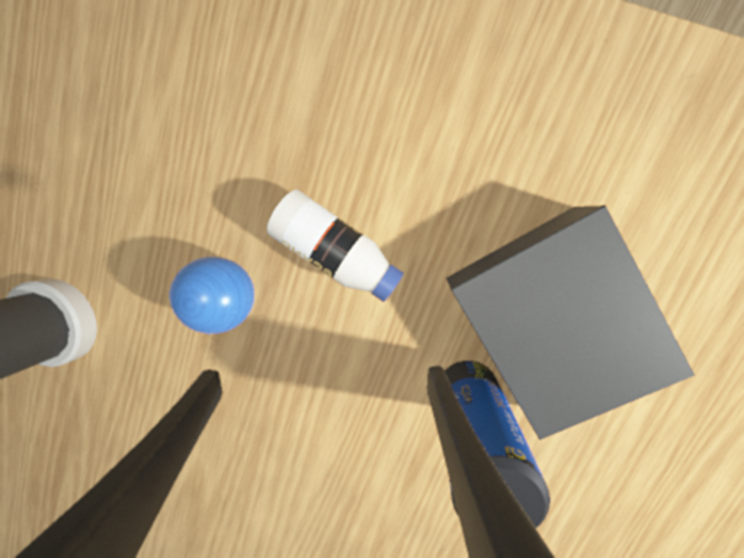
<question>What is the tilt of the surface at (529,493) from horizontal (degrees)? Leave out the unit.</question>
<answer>0</answer>
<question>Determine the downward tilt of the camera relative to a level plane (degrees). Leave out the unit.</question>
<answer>77</answer>
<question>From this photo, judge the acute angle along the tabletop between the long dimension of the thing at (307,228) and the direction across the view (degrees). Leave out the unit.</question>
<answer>34</answer>
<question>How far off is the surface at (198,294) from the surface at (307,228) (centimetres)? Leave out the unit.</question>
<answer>9.8</answer>
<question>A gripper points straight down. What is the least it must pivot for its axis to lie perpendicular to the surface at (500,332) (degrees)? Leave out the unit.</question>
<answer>0</answer>
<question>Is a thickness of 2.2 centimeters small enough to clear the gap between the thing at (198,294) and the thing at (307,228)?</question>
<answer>yes</answer>
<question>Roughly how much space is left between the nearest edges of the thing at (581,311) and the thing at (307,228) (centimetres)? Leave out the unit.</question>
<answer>3.6</answer>
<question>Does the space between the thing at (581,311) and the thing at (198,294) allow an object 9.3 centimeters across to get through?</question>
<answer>yes</answer>
